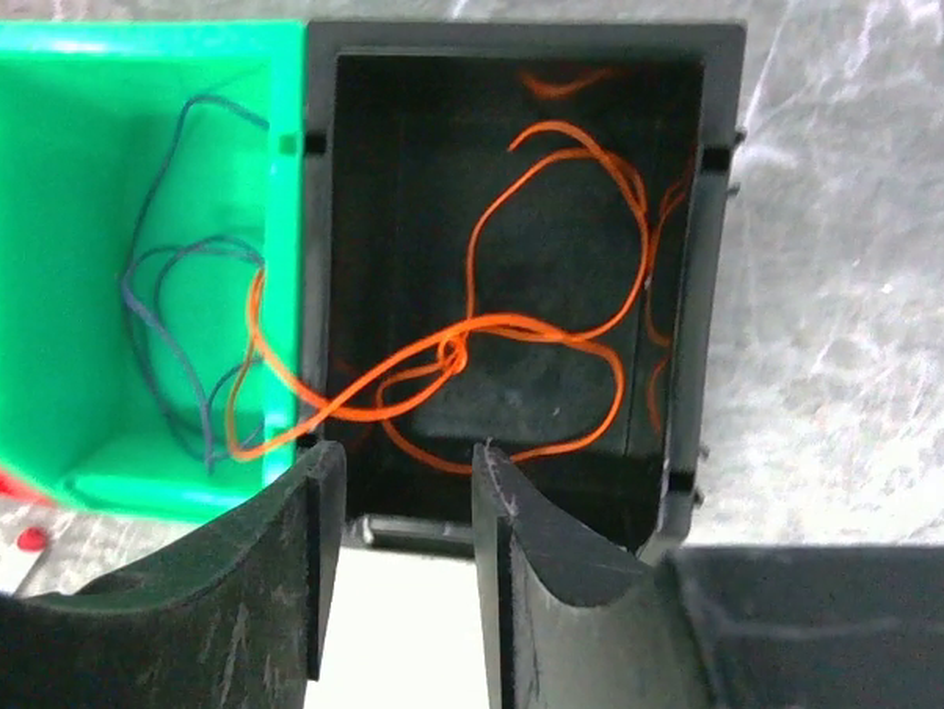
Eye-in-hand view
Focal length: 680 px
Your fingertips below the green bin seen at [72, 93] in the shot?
yes
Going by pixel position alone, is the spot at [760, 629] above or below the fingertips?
below
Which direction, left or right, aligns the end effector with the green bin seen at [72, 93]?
left
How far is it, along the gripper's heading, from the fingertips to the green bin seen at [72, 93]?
0.158 m
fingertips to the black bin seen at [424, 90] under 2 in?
no
